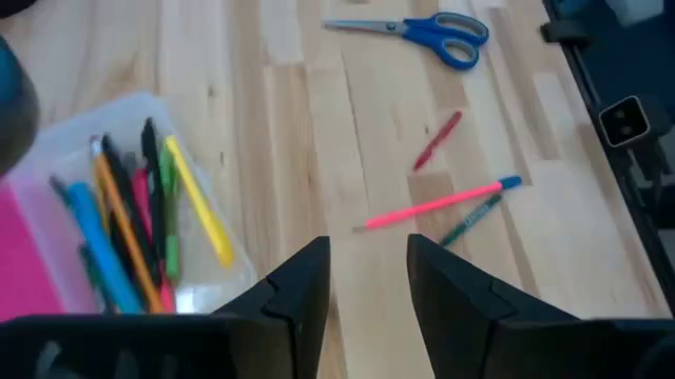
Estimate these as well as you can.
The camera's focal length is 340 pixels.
- Relative to my fingertips, how far to the side is the scissors near (x=415, y=30) in cm?
- right: 7.7 centimetres
- How far off is the scissors near (x=415, y=30) from whoever took this picture in cm?
- 39.7 centimetres
- How far is the scissors near (x=415, y=30) displaced vertically from the end effector's aim, in the end effector frame in cm?
- up: 9.9 centimetres
